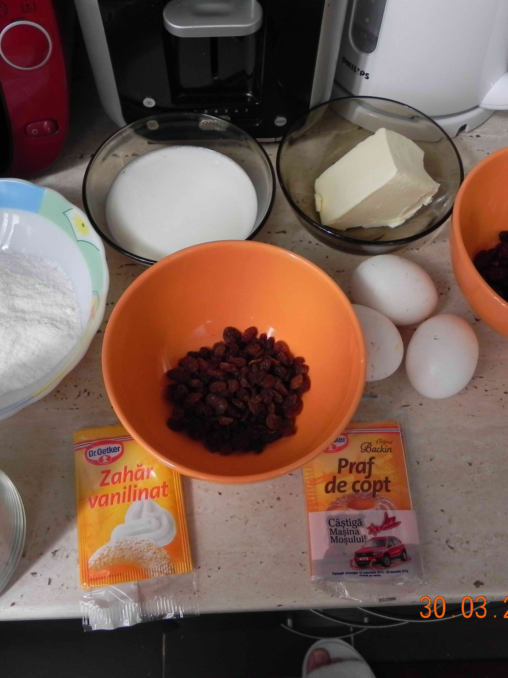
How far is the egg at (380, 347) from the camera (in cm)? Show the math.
Edges: (361, 305), (376, 381)
True span ≈ 5.0 cm
Apparent span = √((376 − 361)² + (381 − 305)²) = 77 px
Focal length ≈ 680 px
Depth = focal length × true span ÷ apparent span = 680 × 5.0 ÷ 77 = 44.2 cm
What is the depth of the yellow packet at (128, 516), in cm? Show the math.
Edges: (118, 425), (140, 623)
True span ≈ 11.7 cm
Apparent span = √((140 − 118)² + (623 − 425)²) = 199 px
Depth = focal length × true span ÷ apparent span = 680 × 11.7 ÷ 199 = 40.0 cm
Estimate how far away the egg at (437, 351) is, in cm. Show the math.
Edges: (442, 314), (441, 399)
True span ≈ 5.4 cm
Apparent span = √((442 − 441)² + (399 − 314)²) = 85 px
Depth = focal length × true span ÷ apparent span = 680 × 5.4 ÷ 85 = 43.2 cm
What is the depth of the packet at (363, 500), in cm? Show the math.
Edges: (353, 424), (368, 600)
True span ≈ 10.7 cm
Apparent span = √((368 − 353)² + (600 − 424)²) = 177 px
Depth = focal length × true span ÷ apparent span = 680 × 10.7 ÷ 177 = 41.1 cm
